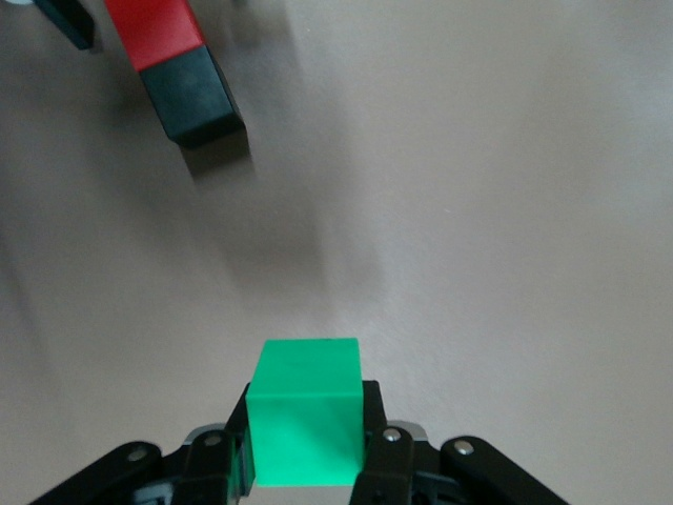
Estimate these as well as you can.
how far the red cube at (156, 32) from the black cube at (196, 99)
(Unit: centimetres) Best guess: 3.5 centimeters.
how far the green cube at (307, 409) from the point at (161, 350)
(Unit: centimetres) Best guess: 15.6 centimeters.
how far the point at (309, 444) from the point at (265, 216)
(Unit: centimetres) Best guess: 14.5 centimeters.
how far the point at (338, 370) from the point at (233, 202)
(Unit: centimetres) Best guess: 13.8 centimeters.
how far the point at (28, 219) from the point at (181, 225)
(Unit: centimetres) Best guess: 8.5 centimeters.
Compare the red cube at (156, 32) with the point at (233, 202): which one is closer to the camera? Closer: the red cube at (156, 32)
